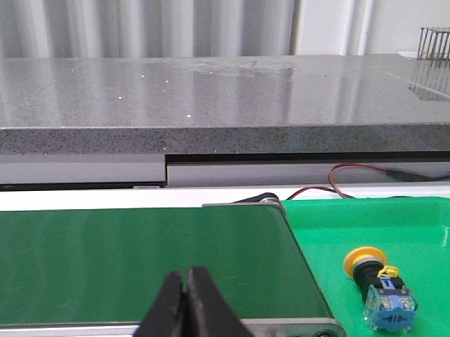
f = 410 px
> In this picture, how far from the camera is the green conveyor belt at (101, 261)?
about 12.6 inches
> What's the fingertip-to-target distance if the target is the button at (379, 286)?
about 11.1 inches
> Please say if the green conveyor belt at (101, 261) is on the left or right of the tool.
left
